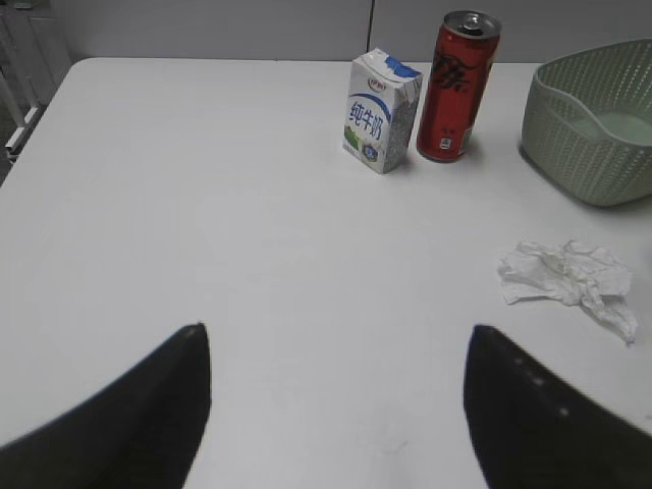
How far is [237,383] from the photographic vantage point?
1.147 ft

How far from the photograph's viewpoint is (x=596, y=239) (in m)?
0.47

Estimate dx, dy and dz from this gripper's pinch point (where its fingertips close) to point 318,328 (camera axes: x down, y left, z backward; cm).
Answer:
(4.5, 0.8, -26.3)

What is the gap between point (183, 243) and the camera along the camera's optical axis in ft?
1.44

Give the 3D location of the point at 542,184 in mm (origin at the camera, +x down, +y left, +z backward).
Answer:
(-44, -222, -518)

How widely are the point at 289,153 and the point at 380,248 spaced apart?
0.16 meters

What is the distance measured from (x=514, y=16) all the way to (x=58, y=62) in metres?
0.60

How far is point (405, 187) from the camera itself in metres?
0.50

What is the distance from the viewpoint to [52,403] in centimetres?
33.4

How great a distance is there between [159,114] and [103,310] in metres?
0.27

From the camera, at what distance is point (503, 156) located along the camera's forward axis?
548 millimetres

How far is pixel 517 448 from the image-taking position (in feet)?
0.30

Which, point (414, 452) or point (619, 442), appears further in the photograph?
point (414, 452)

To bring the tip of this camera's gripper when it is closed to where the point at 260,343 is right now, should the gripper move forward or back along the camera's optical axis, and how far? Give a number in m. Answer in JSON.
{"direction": "forward", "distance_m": 0.251}

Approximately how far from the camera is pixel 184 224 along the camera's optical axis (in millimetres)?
454

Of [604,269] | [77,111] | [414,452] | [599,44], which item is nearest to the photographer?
[414,452]

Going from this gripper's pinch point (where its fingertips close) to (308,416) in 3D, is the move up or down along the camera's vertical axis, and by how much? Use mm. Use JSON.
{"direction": "down", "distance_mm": 94}

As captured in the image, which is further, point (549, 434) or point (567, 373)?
point (567, 373)

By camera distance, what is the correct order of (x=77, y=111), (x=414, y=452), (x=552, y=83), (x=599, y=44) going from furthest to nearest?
1. (x=599, y=44)
2. (x=77, y=111)
3. (x=552, y=83)
4. (x=414, y=452)

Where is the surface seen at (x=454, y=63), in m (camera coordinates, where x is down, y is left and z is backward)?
(-0.146, -0.114, -0.447)

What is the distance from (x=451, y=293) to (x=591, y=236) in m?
0.16

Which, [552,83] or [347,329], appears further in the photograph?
[552,83]

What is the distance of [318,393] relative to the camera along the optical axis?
13.67 inches

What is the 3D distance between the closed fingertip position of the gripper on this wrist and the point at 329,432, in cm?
23.2

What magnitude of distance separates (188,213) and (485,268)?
270mm

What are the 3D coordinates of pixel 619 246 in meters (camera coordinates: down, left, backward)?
(0.017, -0.269, -0.464)

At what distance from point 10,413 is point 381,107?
370 millimetres
